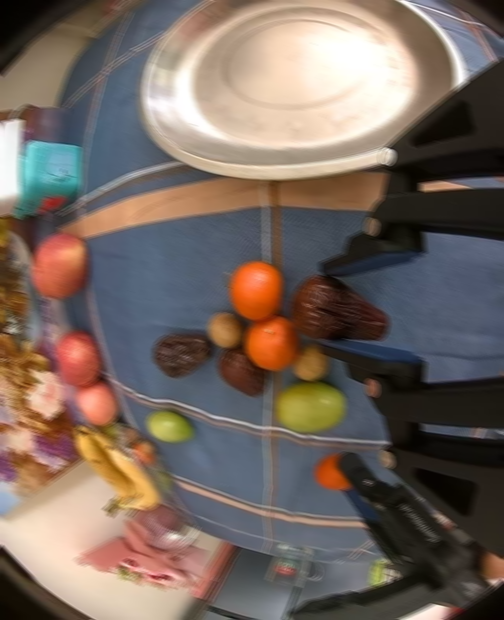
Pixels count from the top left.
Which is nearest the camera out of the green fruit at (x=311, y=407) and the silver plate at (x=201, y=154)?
the silver plate

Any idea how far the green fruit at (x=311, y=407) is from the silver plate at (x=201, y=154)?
approx. 178 mm

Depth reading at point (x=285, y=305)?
approx. 164 mm

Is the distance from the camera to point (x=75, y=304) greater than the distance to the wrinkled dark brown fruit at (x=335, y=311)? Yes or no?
yes

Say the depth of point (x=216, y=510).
approx. 344 mm

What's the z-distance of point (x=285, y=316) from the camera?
approx. 166 mm

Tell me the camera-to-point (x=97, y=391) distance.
approx. 263 mm

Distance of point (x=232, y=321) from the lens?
approx. 166 mm

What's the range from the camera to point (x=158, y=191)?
approx. 157 mm

